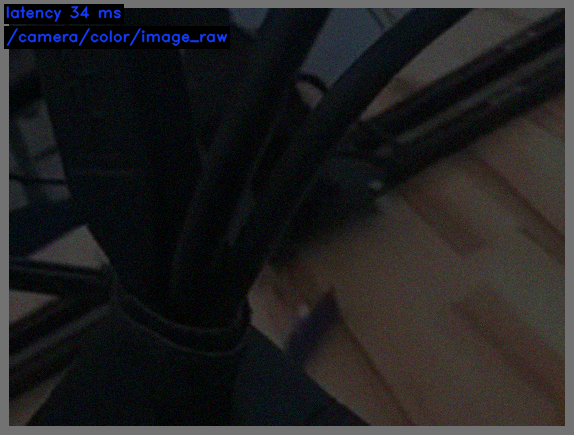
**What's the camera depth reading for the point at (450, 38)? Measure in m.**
0.801 metres

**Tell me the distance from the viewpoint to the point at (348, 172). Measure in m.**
0.670 metres

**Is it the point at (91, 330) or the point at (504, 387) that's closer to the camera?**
the point at (504, 387)

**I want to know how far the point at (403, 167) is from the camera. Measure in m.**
0.679 metres

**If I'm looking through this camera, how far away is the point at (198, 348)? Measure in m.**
0.086 metres

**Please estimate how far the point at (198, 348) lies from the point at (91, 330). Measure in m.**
0.598 metres

